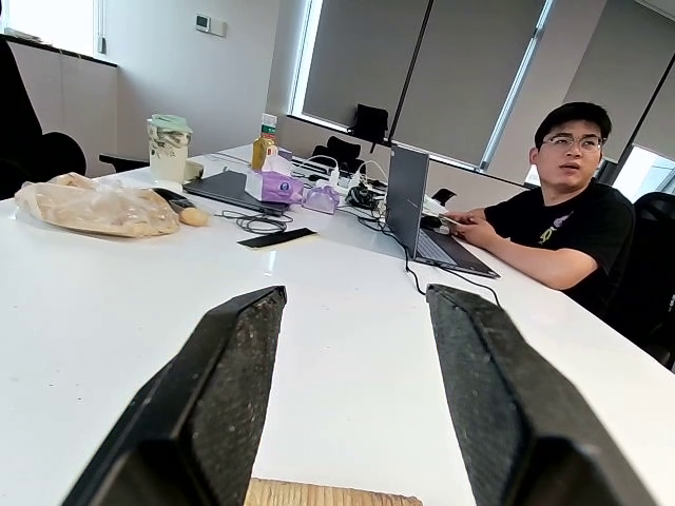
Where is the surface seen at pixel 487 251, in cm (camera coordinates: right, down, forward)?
(45.1, -7.2, 103.6)

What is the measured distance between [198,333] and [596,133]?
1213 millimetres

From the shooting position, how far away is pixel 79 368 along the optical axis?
0.858ft

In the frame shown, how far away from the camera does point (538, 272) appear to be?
0.88 metres

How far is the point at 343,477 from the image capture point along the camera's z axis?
242 mm

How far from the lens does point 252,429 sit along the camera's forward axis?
75mm

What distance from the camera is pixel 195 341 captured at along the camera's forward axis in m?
0.07

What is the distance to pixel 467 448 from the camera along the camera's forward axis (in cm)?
7.3

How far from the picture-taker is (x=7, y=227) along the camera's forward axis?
0.42 metres

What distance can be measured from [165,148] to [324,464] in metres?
0.73

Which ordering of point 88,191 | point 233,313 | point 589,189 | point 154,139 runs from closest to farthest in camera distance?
point 233,313 → point 88,191 → point 154,139 → point 589,189

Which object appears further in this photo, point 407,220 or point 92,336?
point 407,220

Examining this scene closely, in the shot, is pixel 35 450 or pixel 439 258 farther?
pixel 439 258

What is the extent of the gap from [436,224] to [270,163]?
24.68 inches

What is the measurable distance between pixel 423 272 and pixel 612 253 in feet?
1.89

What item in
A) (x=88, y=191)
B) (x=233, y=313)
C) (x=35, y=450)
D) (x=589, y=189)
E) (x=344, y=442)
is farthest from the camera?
(x=589, y=189)

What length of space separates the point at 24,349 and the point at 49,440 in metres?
0.10

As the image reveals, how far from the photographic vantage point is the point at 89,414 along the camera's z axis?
0.757 ft

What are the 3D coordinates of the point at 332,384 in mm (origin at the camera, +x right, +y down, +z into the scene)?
(-16, 113, 325)

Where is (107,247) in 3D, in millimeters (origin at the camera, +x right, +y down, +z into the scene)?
(-333, -37, 442)

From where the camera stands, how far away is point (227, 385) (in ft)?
0.21

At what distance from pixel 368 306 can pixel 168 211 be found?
374 mm

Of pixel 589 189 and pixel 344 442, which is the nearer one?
pixel 344 442
